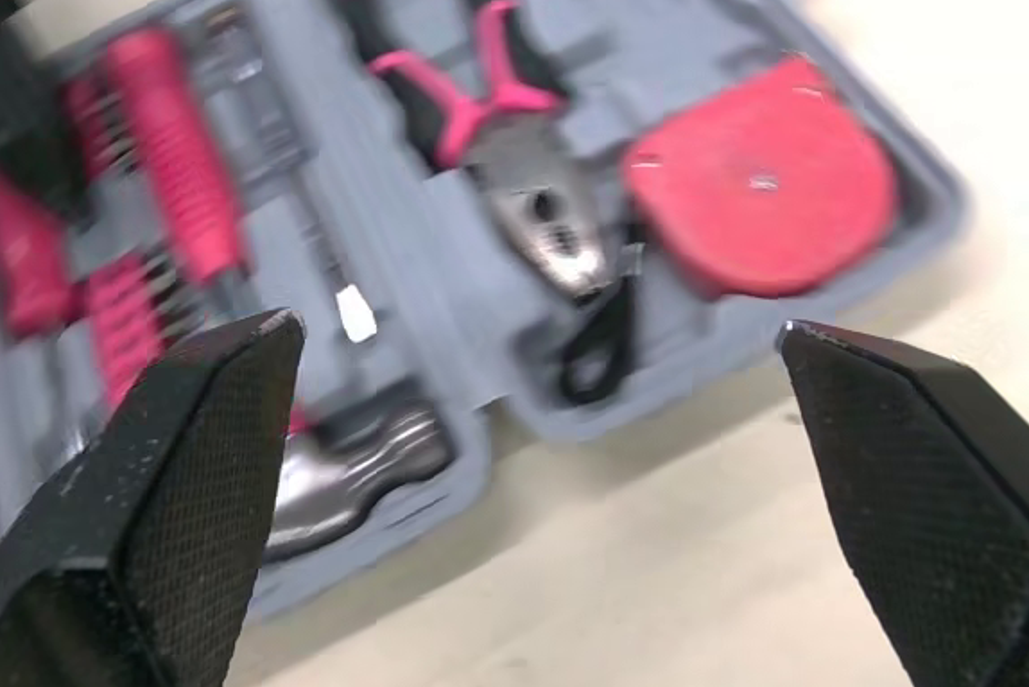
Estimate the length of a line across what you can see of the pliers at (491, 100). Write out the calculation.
Real span ≈ 4.6 cm
Endpoints: (410, 146), (551, 66)
Apparent span = √((551 − 410)² + (146 − 66)²) = 162 px
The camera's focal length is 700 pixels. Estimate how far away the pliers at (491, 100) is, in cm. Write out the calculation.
Depth = focal length × real span ÷ apparent span = 700 × 4.6 ÷ 162 = 19.9 cm
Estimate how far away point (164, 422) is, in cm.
6.5
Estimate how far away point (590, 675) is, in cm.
15.5
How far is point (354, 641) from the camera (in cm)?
16.6
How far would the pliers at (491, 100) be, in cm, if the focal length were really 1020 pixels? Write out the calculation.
Depth = focal length × real span ÷ apparent span = 1020 × 4.6 ÷ 162 = 29.0 cm
